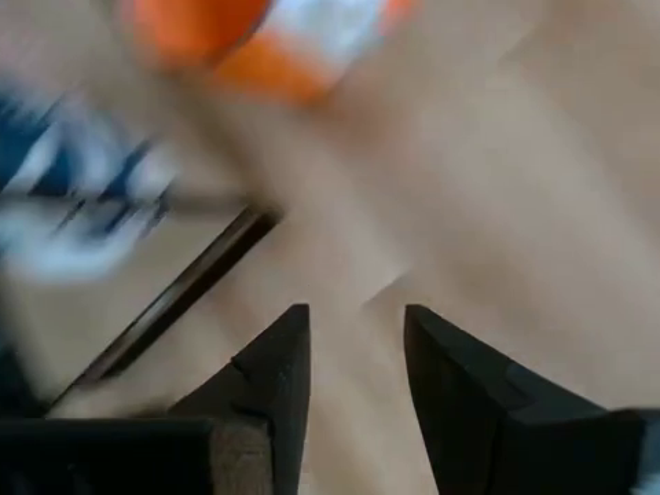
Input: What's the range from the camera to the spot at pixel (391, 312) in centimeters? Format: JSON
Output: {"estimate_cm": 25.3}
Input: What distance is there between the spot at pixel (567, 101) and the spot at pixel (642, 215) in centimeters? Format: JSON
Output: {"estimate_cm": 6.3}
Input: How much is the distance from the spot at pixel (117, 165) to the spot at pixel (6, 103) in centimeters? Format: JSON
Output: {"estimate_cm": 4.7}
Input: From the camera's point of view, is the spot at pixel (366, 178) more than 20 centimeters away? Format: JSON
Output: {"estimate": true}
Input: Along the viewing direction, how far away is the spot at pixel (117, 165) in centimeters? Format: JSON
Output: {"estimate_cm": 20.3}
